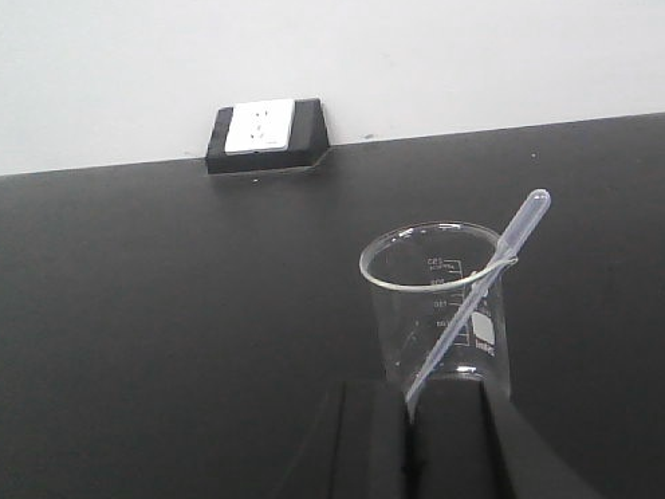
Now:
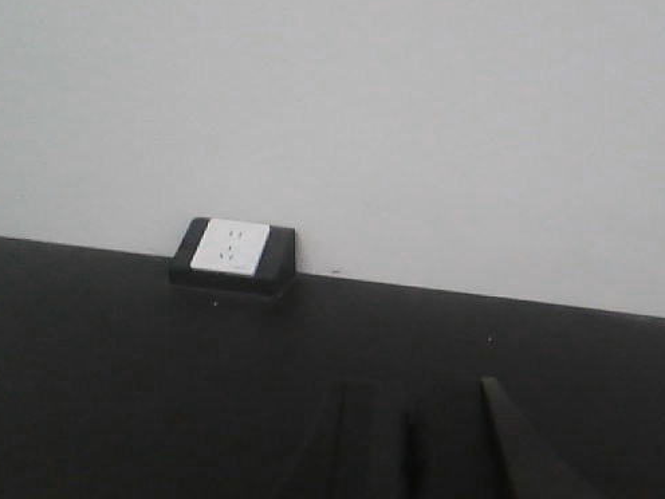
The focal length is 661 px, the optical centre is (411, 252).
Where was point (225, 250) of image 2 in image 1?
[255, 130]
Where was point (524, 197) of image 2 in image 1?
[545, 9]
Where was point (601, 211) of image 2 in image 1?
[629, 4]
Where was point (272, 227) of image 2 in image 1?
[296, 101]
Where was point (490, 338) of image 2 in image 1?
[533, 154]
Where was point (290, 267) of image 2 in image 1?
[322, 139]
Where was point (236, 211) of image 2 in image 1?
[258, 93]
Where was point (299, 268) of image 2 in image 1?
[332, 140]
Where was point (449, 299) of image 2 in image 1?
[487, 136]
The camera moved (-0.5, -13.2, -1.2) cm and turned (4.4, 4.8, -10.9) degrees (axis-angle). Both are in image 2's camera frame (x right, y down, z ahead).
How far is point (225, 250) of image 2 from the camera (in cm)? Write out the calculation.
Same point in image 1: (255, 130)
Lens distortion: small
Corrected for the turn = (255, 130) rotated by (-4.4, -4.8, 10.9) degrees = (220, 147)
Disparity in y = 147 − 250 = -103 px
Pixels from centre = 147 − 252 = -105 px
Depth = (focal length × move down − pixels from centre × move ahead) ÷ disparity = (661 × (-13.2) − (-105) × (-1.2)) ÷ (-103) = (-8725.2 − 126) ÷ (-103) = -8851.2 ÷ (-103) = 85.9 cm
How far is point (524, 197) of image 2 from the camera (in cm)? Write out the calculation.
Same point in image 1: (545, 9)
Lens distortion: small
Corrected for the turn = (545, 9) rotated by (-4.4, -4.8, 10.9) degrees = (523, 91)
Disparity in y = 91 − 197 = -106 px
Pixels from centre = 91 − 252 = -161 px
Depth = (focal length × move down − pixels from centre × move ahead) ÷ disparity = (661 × (-13.2) − (-161) × (-1.2)) ÷ (-106) = (-8725.2 − 193.2) ÷ (-106) = -8918.4 ÷ (-106) = 84.1 cm
